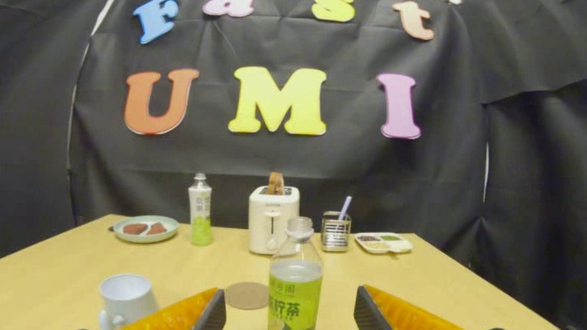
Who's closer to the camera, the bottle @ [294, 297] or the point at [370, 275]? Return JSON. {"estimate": "bottle @ [294, 297]"}
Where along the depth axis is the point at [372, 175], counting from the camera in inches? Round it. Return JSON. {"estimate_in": 36}
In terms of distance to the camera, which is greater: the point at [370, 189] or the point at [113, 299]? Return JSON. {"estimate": "point at [370, 189]"}
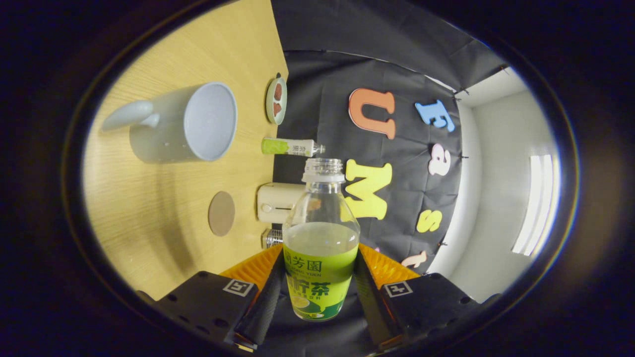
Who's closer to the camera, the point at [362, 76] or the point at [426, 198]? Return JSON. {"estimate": "point at [362, 76]"}
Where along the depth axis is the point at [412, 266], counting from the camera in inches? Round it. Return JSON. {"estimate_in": 39}
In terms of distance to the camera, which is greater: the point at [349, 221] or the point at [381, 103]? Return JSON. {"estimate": "point at [381, 103]"}
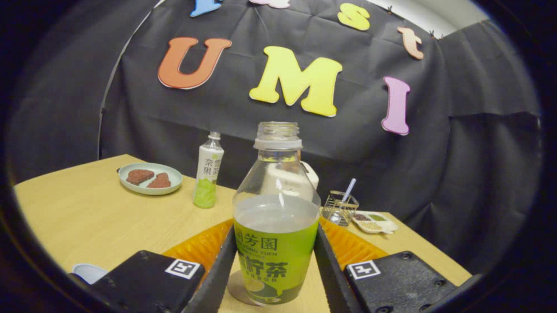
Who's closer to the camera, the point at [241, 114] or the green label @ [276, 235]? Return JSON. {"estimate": "green label @ [276, 235]"}
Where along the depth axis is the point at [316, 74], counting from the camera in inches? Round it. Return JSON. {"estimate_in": 26}
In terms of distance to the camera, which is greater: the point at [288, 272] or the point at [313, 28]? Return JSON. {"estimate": "point at [313, 28]"}
